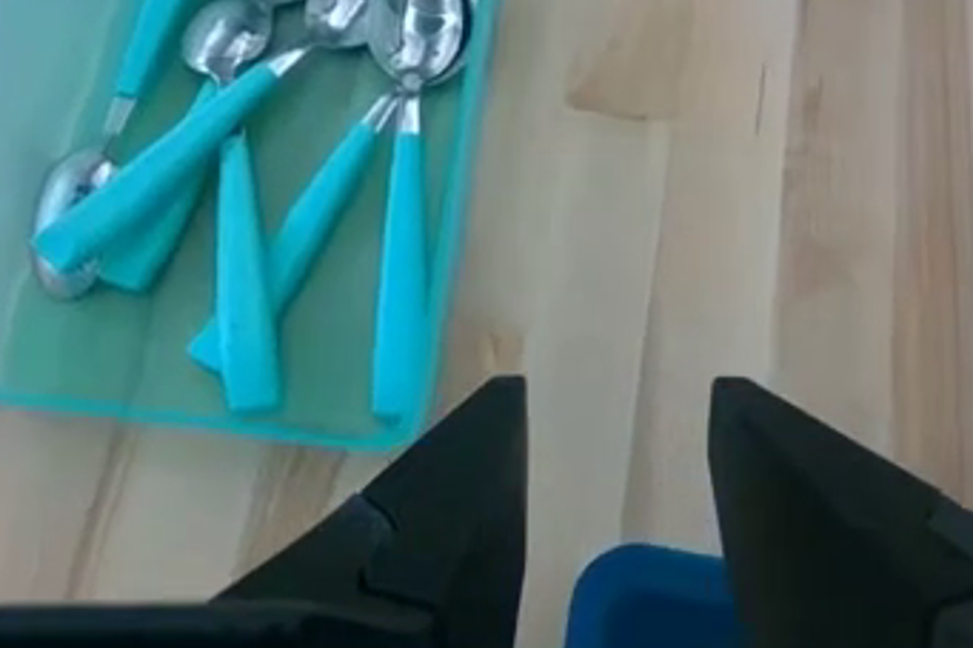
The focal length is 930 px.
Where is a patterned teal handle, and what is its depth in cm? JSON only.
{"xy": [398, 361], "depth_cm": 32.7}
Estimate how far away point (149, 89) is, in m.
0.380
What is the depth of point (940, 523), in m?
0.070
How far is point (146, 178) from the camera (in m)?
0.340
